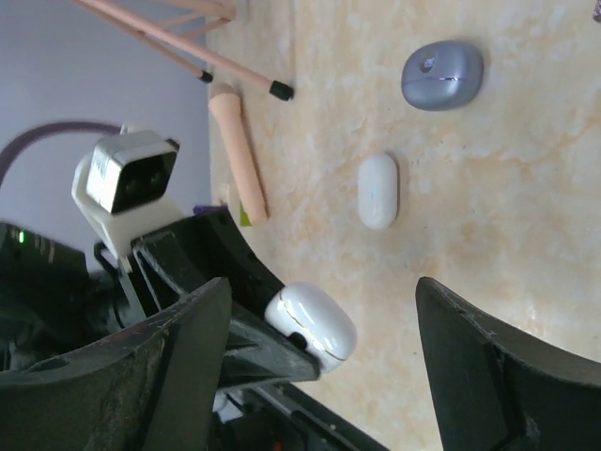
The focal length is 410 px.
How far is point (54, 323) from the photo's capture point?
0.282 m

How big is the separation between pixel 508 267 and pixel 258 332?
16.9 centimetres

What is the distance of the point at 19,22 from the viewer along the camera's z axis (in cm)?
69.7

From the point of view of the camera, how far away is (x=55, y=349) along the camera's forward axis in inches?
11.34

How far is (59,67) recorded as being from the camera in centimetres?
72.3

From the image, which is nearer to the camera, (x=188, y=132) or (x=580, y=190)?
(x=580, y=190)

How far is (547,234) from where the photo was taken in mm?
237

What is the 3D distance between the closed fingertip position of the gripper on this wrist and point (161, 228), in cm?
14.4

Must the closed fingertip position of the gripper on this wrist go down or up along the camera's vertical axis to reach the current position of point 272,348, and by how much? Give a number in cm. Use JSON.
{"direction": "down", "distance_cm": 4.7}

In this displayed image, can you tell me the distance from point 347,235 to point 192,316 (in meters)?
0.320

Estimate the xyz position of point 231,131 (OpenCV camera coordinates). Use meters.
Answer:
(-0.101, -0.139, 0.611)

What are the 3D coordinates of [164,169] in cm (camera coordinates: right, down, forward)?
(-8.2, -3.4, 25.6)

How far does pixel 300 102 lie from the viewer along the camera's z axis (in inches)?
19.46

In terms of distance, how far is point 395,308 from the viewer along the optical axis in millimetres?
360

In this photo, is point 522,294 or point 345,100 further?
point 345,100

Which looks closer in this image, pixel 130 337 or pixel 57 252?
pixel 130 337

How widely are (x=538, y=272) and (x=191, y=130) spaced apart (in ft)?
2.370

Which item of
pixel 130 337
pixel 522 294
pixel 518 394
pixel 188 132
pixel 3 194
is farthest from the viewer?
pixel 188 132

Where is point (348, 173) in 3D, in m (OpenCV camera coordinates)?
(0.050, -0.053, 0.414)

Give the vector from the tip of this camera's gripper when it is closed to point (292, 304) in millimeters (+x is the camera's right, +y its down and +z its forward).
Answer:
(-13, 23, 79)

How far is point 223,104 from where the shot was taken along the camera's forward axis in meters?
0.620

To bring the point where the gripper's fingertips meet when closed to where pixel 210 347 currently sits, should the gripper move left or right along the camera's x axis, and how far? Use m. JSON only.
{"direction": "left", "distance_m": 0.035}

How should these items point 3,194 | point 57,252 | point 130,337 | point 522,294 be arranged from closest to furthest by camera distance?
point 130,337 < point 522,294 < point 57,252 < point 3,194

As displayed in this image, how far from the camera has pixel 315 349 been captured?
222mm

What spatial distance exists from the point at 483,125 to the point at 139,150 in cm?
22.3

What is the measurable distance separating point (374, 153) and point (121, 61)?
1.974 feet

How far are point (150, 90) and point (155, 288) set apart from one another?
0.658 metres
